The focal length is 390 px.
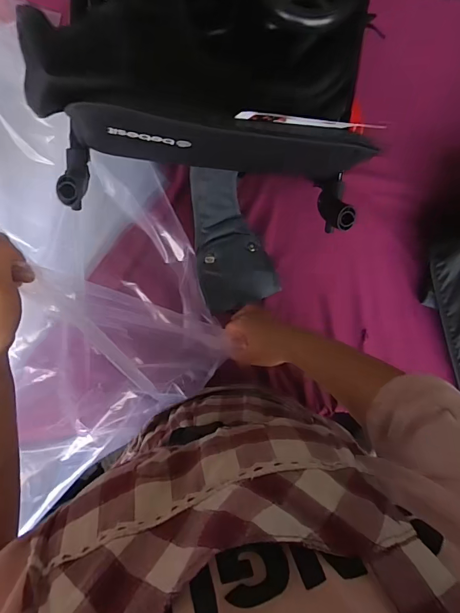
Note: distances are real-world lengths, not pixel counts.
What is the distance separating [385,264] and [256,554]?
61.3 centimetres

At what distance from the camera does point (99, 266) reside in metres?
0.637

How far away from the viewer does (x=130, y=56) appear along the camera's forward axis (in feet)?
1.467

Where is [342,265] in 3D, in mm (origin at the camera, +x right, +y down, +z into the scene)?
(210, -77, 724)

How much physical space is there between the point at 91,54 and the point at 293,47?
25.9cm

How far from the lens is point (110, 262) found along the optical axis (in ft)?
2.116

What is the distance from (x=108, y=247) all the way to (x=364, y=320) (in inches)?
18.79

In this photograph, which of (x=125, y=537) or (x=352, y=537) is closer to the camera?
(x=352, y=537)

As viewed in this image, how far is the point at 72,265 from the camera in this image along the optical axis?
0.615 meters

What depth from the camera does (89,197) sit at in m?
0.630

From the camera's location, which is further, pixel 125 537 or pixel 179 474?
pixel 179 474

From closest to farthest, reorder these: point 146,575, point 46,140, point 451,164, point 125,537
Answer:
point 146,575 < point 125,537 < point 46,140 < point 451,164

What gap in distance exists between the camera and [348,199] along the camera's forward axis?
71.6cm

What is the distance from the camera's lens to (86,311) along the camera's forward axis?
0.622 meters

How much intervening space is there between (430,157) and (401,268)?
0.706 ft

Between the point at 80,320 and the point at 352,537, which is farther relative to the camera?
the point at 80,320

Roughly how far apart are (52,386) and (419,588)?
571 millimetres

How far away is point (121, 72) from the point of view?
0.446 metres

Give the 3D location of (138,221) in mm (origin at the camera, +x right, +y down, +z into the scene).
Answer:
(-155, -145, 657)

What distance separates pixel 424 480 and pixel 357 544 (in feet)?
0.283

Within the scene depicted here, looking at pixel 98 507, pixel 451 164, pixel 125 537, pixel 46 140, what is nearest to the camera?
pixel 125 537

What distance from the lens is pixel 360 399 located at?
1.455 ft

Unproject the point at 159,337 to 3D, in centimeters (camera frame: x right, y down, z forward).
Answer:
(-11.8, 5.2, 65.3)
